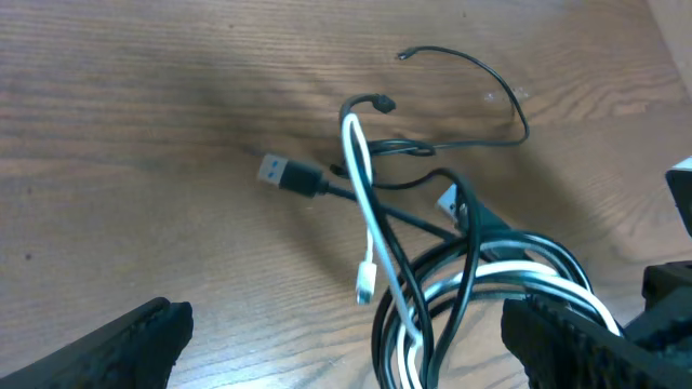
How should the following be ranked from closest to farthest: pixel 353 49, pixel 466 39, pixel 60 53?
pixel 60 53
pixel 353 49
pixel 466 39

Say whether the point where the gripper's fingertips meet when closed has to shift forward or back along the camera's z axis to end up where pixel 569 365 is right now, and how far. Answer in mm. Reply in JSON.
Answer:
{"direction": "back", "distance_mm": 18}

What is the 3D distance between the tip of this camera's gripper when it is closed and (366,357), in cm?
23.1

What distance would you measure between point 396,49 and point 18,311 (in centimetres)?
40.3

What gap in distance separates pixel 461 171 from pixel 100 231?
343 mm

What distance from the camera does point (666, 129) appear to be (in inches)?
24.23

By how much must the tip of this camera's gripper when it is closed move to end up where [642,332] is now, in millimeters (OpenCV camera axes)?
(126, 25, 53)

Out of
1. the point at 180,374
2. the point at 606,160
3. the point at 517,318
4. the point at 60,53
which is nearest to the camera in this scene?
the point at 517,318

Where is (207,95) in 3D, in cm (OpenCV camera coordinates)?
(-12.3, -8.6, 30.3)

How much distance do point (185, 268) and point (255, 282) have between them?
0.05m

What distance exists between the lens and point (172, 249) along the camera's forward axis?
26.2 centimetres

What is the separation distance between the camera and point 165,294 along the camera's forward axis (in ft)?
0.83

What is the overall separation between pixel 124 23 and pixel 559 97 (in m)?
0.54

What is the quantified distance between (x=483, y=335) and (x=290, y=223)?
8.93 inches

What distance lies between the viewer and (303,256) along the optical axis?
0.30 meters

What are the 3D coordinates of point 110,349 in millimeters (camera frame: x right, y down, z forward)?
(-49, 32, 71)

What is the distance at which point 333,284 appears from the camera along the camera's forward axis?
1.001 feet

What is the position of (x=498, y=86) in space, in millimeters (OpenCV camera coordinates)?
(198, -143, 462)

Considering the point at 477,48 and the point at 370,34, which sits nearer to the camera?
the point at 370,34

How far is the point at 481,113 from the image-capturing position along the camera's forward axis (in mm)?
434

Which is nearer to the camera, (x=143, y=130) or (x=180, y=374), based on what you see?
(x=180, y=374)

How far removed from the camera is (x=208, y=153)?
0.29 meters

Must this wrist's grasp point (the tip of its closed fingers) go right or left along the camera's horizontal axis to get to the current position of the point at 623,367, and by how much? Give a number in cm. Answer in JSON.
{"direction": "right", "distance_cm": 4.8}

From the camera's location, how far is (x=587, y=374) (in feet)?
0.23

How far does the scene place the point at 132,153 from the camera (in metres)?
0.27

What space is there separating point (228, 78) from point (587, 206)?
47.4 cm

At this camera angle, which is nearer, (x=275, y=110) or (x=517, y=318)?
(x=517, y=318)
